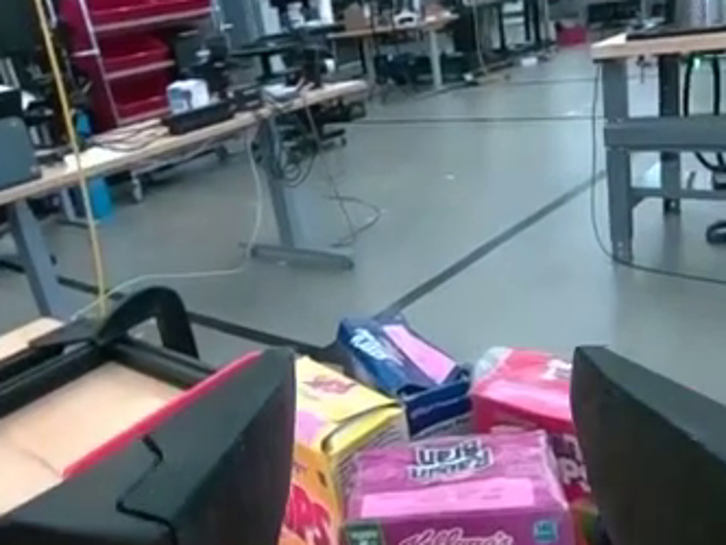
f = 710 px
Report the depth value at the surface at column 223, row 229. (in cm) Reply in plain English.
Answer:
The range from the camera to the surface at column 223, row 229 is 391 cm.
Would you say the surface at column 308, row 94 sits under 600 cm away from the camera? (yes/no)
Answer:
Yes.
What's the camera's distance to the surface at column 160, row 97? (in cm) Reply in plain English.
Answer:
The surface at column 160, row 97 appears at a camera distance of 483 cm.
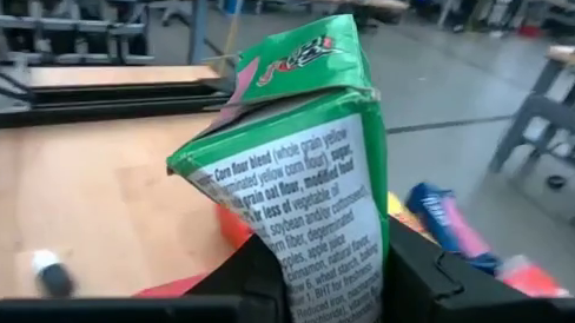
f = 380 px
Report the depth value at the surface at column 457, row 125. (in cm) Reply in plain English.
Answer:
The range from the camera to the surface at column 457, row 125 is 302 cm.
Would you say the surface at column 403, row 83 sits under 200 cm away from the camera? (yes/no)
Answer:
No.
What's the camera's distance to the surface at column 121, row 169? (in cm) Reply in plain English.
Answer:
The surface at column 121, row 169 appears at a camera distance of 43 cm.
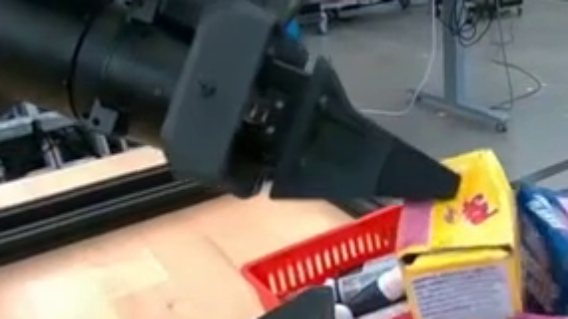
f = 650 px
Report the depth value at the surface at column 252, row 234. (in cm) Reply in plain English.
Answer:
The range from the camera to the surface at column 252, row 234 is 58 cm.
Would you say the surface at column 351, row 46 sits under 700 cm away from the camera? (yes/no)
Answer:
Yes.
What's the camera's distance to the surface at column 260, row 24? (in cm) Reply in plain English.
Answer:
The surface at column 260, row 24 appears at a camera distance of 20 cm.
